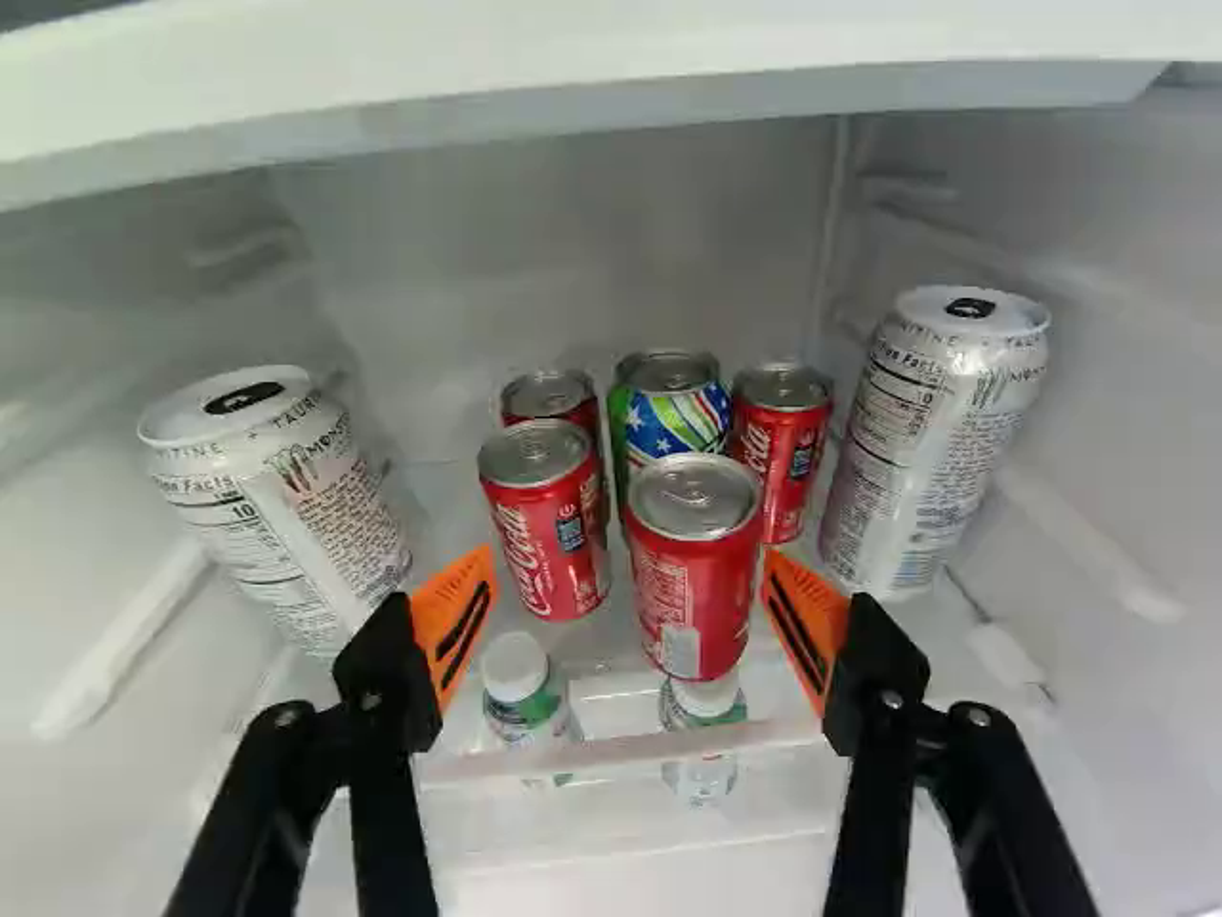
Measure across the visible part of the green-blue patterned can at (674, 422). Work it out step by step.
Physical size ≈ 6.1 cm
Edges: (612, 429), (729, 416)
Size in pixels = √((729 - 612)² + (429 - 416)²) = 118 px
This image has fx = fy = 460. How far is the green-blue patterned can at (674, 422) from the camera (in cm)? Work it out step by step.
Distance from the camera = focal length · physical size / size in pixels = 460 · 6.1 / 118 = 23.8 cm
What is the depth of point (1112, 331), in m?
0.164
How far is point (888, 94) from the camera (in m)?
0.079
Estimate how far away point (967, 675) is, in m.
0.230
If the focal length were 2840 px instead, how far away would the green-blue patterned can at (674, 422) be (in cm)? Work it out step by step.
Distance from the camera = focal length · physical size / size in pixels = 2840 · 6.1 / 118 = 146.8 cm
